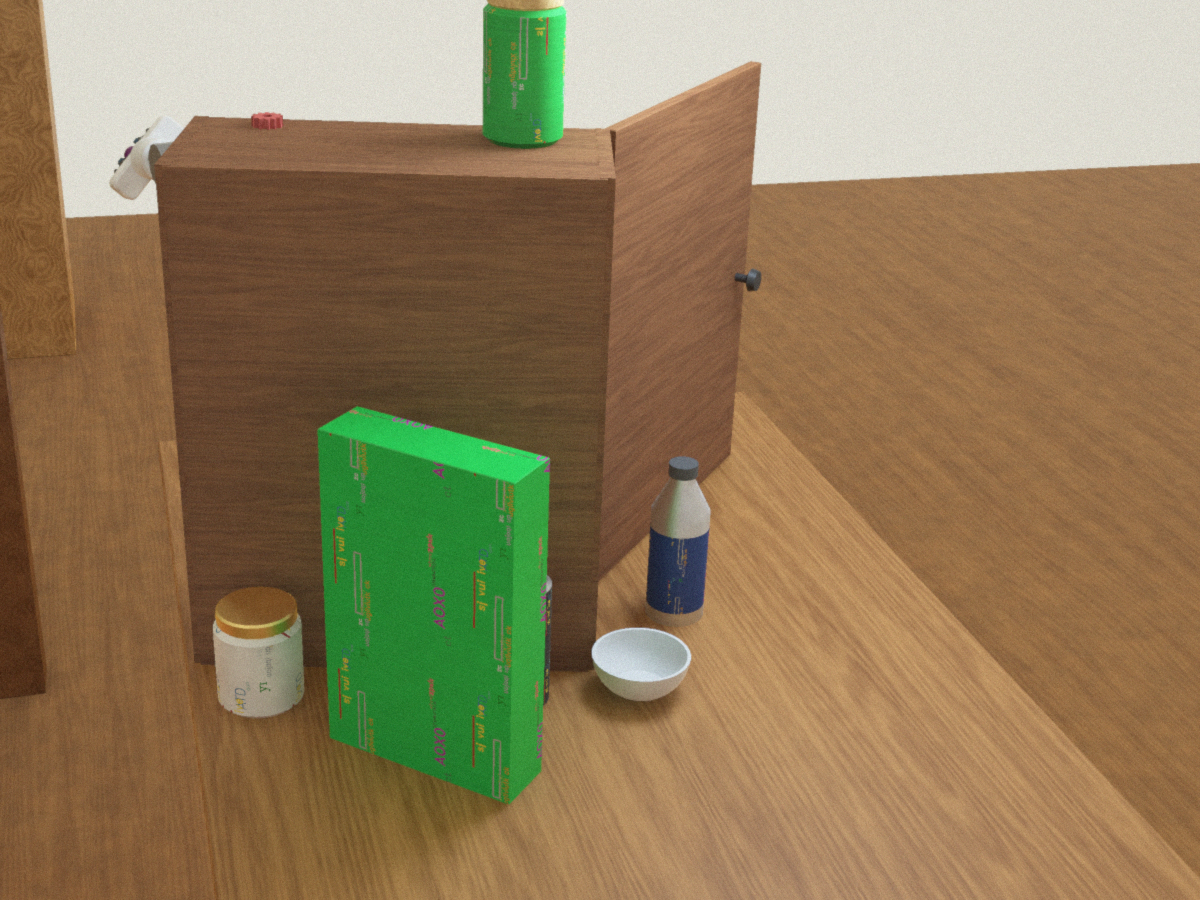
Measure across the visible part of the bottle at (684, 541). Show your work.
True span: about 5.9 cm
Edges: (649, 539), (707, 543)
Span in pixels = sqrt((707 - 649)^2 + (543 - 539)^2) = 58 px
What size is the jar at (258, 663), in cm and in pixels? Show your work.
True span: about 12.1 cm
Edges: (255, 587), (261, 717)
Span in pixels = sqrt((261 - 255)^2 + (717 - 587)^2) = 130 px
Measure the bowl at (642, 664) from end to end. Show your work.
True span: about 9.3 cm
Edges: (594, 664), (689, 664)
Span in pixels = 689 - 594 = 95 px
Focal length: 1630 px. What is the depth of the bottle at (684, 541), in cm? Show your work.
Distance = focal length * true span / span in pixels = 1630 * 5.9 / 58 = 165.8 cm
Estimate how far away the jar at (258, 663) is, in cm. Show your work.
Distance = focal length * true span / span in pixels = 1630 * 12.1 / 130 = 151.7 cm
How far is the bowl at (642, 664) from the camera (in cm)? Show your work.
Distance = focal length * true span / span in pixels = 1630 * 9.3 / 95 = 159.6 cm
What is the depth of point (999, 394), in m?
4.71
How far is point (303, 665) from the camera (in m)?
1.60
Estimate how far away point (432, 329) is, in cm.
145.5
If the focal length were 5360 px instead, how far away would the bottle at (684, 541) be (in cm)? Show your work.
Distance = focal length * true span / span in pixels = 5360 * 5.9 / 58 = 545.2 cm
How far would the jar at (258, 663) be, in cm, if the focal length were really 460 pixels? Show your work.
Distance = focal length * true span / span in pixels = 460 * 12.1 / 130 = 42.8 cm
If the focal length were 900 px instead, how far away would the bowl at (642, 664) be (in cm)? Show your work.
Distance = focal length * true span / span in pixels = 900 * 9.3 / 95 = 88.1 cm
